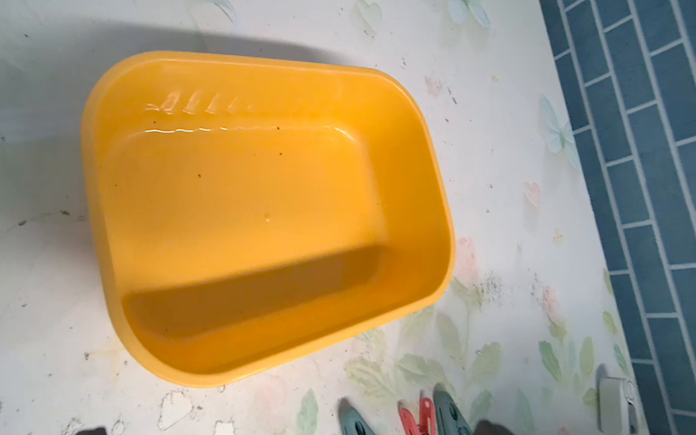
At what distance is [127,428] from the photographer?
0.675 feet

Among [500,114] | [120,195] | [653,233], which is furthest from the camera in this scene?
[653,233]

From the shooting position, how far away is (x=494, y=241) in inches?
18.38

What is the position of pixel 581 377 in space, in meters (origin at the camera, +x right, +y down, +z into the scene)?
(0.281, 0.183, 0.529)

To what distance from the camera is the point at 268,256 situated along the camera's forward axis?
278 millimetres

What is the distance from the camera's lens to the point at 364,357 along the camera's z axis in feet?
1.050

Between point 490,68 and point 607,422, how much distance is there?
0.431 metres

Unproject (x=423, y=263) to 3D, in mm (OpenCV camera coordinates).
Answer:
(55, 33, 313)

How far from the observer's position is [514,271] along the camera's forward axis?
0.480m

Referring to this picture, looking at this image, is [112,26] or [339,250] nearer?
[112,26]

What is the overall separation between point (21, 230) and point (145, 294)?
2.95 inches

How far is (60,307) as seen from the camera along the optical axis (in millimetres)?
194

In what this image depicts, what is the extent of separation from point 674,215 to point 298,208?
57.0 cm

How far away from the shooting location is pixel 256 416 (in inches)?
10.04

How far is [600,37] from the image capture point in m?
0.656

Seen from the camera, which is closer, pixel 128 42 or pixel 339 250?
pixel 128 42

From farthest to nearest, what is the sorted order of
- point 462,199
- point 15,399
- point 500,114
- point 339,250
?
point 500,114 → point 462,199 → point 339,250 → point 15,399

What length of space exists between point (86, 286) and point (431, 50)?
41.7cm

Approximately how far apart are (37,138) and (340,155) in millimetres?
221

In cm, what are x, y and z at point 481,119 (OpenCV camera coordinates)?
(15.7, -11.1, 49.8)

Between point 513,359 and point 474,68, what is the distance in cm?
32.2

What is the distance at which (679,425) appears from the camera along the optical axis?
24.44 inches
